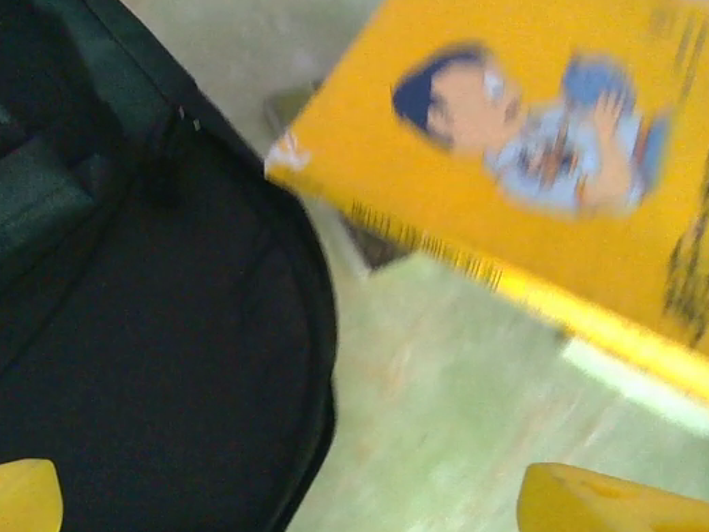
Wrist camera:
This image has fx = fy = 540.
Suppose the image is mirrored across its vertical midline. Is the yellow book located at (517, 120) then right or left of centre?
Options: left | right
left
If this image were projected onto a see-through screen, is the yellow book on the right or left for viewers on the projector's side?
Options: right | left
right
